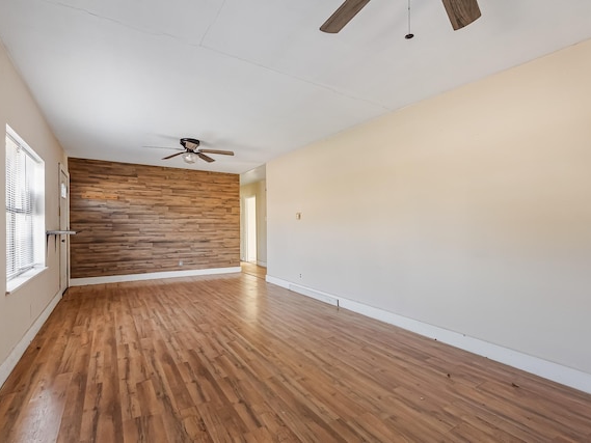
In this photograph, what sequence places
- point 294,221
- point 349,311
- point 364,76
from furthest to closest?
point 294,221
point 349,311
point 364,76

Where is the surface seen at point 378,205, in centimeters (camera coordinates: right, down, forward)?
(113, -21, 389)

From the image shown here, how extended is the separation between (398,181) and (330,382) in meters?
2.45

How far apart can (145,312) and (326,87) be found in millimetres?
3908

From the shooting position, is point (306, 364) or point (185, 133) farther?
point (185, 133)

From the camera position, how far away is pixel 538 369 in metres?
2.38

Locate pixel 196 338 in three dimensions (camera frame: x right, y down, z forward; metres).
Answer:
(-1.08, 1.30, 3.25)

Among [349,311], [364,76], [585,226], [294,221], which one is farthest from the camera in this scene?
[294,221]

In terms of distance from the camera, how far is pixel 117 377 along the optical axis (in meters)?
2.45

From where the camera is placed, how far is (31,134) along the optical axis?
329 cm

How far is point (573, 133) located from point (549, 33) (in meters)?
0.78

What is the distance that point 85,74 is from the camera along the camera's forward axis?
2771mm

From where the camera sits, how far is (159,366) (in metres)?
2.62

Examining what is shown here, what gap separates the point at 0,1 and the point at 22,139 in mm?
1435

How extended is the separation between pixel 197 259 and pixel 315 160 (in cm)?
428

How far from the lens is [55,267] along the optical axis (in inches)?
186

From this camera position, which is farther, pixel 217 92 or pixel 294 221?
pixel 294 221

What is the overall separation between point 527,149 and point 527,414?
206 centimetres

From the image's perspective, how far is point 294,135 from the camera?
4.65 metres

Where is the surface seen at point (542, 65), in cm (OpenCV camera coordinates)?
(209, -132, 239)

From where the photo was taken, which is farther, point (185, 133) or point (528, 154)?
point (185, 133)

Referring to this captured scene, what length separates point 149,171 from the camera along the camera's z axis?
6954 mm

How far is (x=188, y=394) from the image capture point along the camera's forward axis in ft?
7.14
